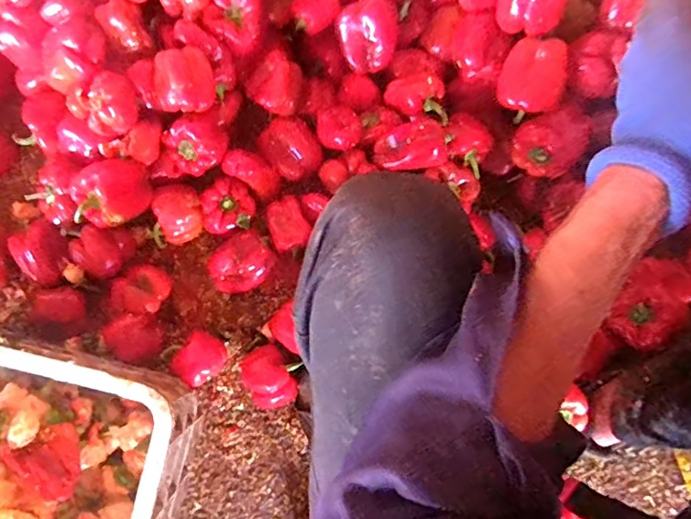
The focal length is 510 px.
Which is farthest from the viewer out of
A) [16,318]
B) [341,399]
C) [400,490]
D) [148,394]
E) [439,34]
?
[439,34]

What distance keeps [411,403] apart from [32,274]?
631 mm

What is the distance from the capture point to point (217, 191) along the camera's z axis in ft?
2.439

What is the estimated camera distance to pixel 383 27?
0.757 metres

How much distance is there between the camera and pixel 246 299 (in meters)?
0.778

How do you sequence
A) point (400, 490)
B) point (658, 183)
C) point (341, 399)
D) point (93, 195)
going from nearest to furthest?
point (400, 490) → point (658, 183) → point (341, 399) → point (93, 195)

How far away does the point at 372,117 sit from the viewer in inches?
30.28

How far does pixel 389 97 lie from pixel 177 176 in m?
0.335

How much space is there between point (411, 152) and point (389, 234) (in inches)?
16.96

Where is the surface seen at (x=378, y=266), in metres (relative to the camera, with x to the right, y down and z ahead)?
(0.018, 0.004, 0.322)

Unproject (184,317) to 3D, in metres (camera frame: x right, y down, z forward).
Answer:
(-0.250, 0.090, 0.760)

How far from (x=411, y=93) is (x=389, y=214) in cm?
48.0

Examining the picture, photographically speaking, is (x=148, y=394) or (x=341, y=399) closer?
(x=341, y=399)

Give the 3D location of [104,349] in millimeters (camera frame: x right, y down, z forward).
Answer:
(-346, 129, 690)

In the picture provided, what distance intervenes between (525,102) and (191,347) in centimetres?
57.3

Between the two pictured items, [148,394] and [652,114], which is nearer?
[652,114]

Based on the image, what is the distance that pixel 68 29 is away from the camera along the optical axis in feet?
2.090

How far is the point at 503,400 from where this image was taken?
10.80 inches

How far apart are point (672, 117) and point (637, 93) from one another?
27 mm

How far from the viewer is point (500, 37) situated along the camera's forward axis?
746 millimetres

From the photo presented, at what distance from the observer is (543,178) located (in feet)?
2.533

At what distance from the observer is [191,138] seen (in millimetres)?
679

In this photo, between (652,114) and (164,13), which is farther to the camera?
(164,13)
